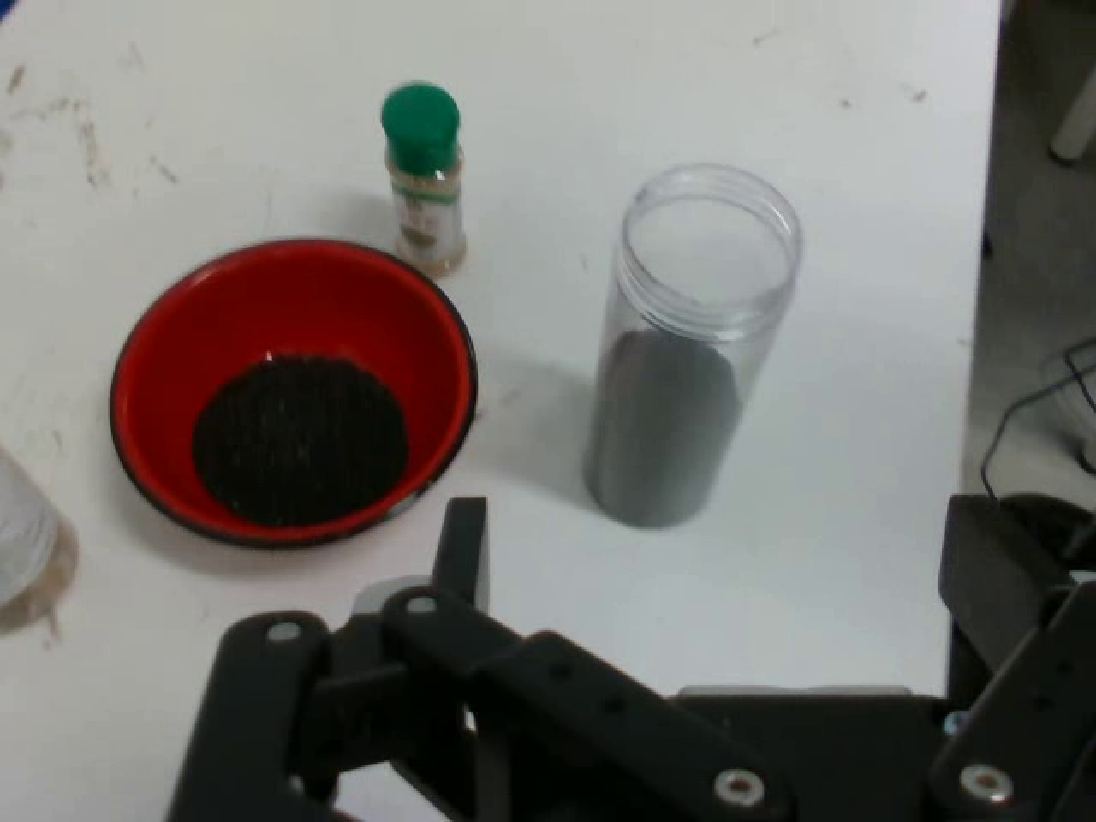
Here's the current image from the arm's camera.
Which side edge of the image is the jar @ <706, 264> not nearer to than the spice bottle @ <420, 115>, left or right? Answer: Left
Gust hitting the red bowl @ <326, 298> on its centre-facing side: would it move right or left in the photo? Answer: Left
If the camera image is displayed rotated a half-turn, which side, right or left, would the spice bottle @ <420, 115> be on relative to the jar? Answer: Right
